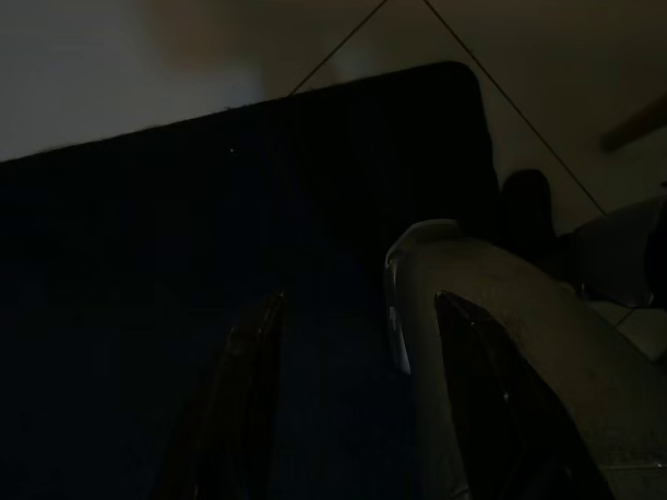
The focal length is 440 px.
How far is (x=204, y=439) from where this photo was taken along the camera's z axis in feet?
0.214

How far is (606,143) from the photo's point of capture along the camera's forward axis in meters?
0.627

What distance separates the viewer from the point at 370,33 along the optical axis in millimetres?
574

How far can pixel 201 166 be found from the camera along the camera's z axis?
22.93 inches

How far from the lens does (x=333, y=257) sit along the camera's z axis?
0.614 m

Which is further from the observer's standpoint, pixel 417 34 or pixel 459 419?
pixel 417 34

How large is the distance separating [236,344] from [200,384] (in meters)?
0.010

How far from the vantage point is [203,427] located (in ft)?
0.219

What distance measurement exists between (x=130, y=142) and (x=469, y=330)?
1.920 feet

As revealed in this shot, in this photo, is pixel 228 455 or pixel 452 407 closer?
pixel 228 455

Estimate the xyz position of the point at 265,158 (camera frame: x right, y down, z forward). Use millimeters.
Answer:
(-92, -123, 592)

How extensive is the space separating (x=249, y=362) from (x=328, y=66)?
564mm

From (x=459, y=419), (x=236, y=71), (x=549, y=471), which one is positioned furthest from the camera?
(x=236, y=71)

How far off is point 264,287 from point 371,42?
0.359m

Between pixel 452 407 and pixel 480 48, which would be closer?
pixel 452 407

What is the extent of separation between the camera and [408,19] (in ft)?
1.890

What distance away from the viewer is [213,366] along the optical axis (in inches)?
3.11

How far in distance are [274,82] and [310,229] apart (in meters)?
0.199

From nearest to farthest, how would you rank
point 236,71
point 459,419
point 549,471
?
point 549,471
point 459,419
point 236,71

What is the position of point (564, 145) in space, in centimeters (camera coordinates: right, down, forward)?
(32.9, -14.8, 62.2)

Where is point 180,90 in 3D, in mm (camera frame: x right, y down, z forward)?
(-197, -205, 560)

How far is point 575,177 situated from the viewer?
0.632 m

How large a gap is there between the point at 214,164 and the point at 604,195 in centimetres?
56.0
